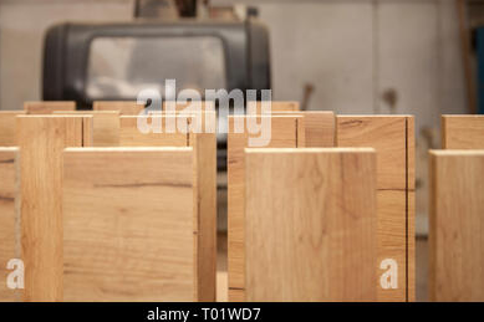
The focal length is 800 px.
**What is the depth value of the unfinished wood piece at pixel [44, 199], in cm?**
170.4

